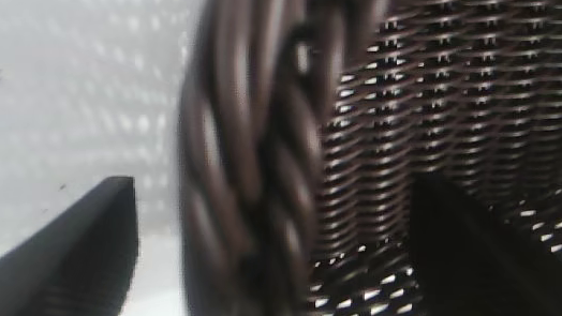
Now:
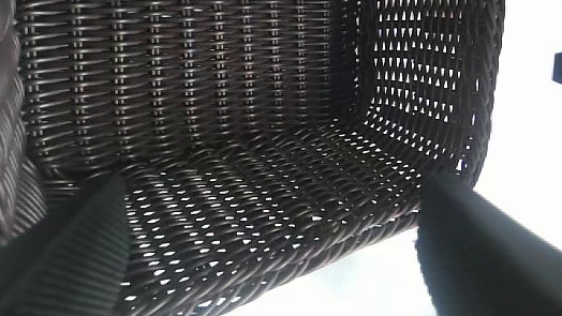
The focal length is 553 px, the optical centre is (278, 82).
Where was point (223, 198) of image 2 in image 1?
hidden
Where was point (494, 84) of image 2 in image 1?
out of view
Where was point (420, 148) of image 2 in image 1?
out of view
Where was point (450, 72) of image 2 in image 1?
out of view
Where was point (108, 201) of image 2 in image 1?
on the gripper
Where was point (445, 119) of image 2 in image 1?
out of view
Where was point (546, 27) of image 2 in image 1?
out of view
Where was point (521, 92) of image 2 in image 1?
out of view
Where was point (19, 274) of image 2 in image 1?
on the gripper
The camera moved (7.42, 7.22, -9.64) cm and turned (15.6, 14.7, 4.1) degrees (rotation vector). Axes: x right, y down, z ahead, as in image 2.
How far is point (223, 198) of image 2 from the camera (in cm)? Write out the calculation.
Match in image 1: hidden, so can't triangulate
Estimated depth ≈ 29.3 cm
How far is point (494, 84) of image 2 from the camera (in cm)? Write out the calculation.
Match in image 1: out of view, so can't triangulate
Estimated depth ≈ 33.8 cm
